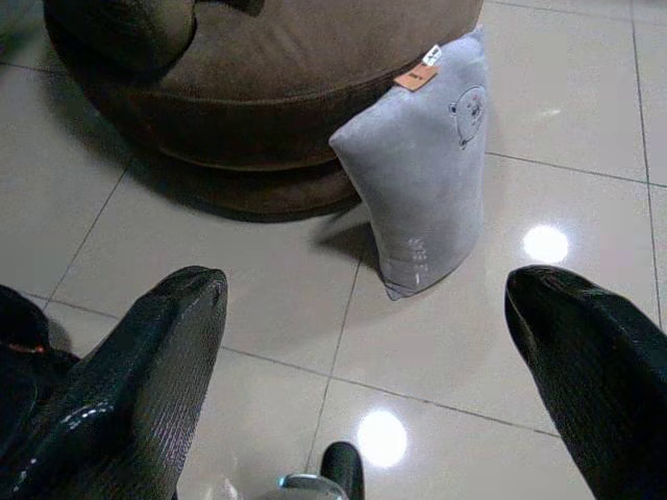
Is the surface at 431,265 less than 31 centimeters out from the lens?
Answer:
Nope
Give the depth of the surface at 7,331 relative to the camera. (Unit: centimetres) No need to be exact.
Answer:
73 centimeters
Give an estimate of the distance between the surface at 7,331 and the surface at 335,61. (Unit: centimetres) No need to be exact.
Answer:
71 centimeters
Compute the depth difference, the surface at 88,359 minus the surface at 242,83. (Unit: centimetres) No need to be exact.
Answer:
-51 centimeters
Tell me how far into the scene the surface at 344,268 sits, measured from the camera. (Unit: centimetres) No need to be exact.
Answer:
85 centimeters
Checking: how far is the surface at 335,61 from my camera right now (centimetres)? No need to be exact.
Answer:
58 centimeters
